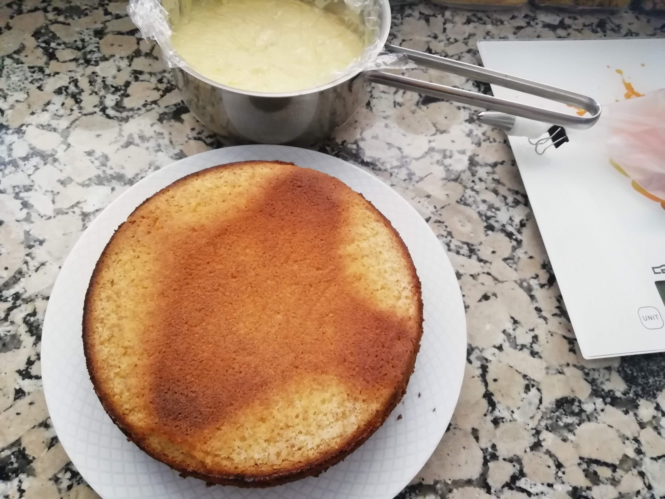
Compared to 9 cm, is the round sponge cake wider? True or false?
true

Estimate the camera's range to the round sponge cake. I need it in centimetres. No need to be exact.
Roughly 46 cm.

